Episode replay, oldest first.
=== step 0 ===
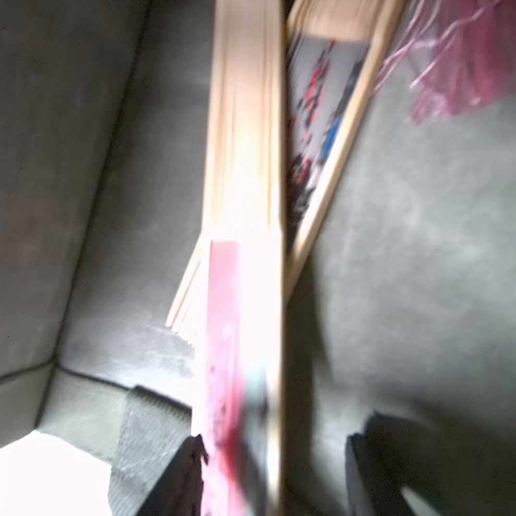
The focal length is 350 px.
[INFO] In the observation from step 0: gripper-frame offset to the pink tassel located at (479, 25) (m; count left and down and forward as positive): -0.049, -0.096, +0.036
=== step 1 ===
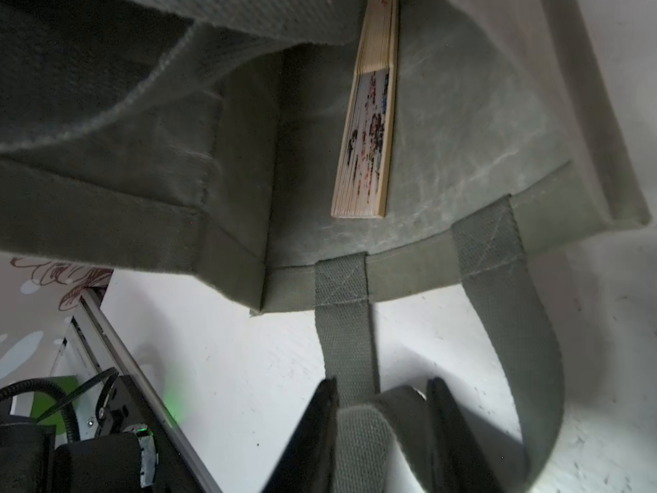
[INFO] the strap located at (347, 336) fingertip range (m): 0.132
